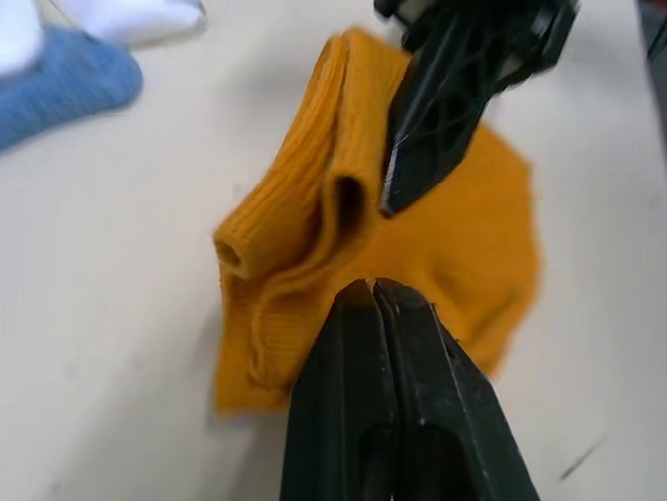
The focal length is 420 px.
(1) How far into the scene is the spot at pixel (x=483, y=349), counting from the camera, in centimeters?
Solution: 12.4 cm
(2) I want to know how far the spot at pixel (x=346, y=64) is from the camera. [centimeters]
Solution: 10.7 cm
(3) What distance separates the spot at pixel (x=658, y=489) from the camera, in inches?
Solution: 4.4 in
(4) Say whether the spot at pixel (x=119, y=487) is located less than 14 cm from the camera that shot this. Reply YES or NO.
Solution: YES
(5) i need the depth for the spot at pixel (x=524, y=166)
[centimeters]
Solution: 15.6 cm
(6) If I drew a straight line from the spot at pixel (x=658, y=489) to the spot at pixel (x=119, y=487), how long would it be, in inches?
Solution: 5.5 in
